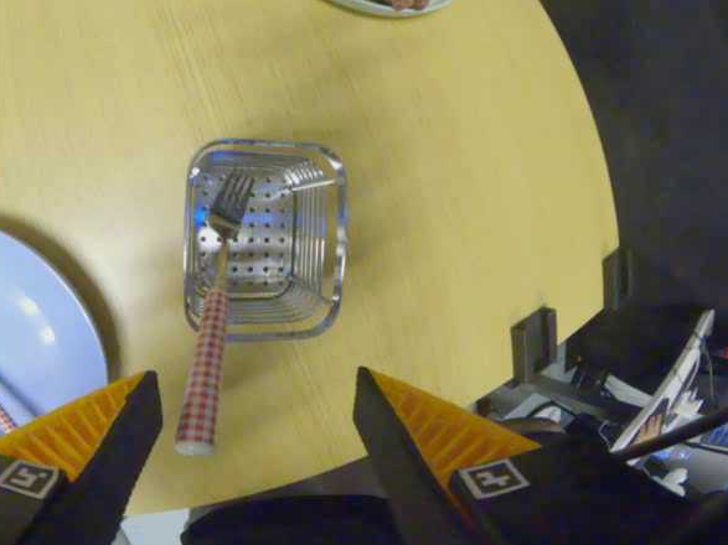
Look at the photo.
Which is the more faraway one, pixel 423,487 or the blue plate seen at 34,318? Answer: the blue plate seen at 34,318
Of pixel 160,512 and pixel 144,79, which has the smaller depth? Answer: pixel 144,79
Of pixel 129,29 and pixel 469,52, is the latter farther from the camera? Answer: yes
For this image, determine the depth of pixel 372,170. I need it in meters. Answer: 0.304 m
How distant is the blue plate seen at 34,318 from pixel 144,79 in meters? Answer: 0.212 m
